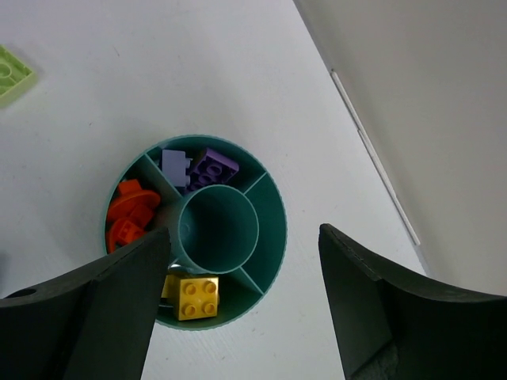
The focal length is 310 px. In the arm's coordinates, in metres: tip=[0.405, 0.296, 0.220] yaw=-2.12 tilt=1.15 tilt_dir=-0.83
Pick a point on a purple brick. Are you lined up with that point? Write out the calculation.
Purple brick: at (211, 168)
Where the gripper would land if lowered vertically: (150, 245)
Gap right in the picture ≈ 0.033 m
Gap up in the picture ≈ 0.066 m
Picture right, in the arm's axes = (cos(yaw), sin(yaw)) = (cos(-2.12), sin(-2.12)) = (-0.522, -0.853)
Picture up, in the arm's axes = (-sin(yaw), cos(yaw)) = (0.853, -0.522)
Move = gap right * picture right + gap up * picture up = 0.033 * (-0.522, -0.853) + 0.066 * (0.853, -0.522) = (0.039, -0.063) m
Goal = tip + move = (0.405, 0.296) + (0.039, -0.063) = (0.444, 0.233) m
Length of the move = sqrt(0.039^2 + (-0.063)^2) = 0.074 m
Lined up (within 0.02 m)? 0.074 >= 0.02, so no
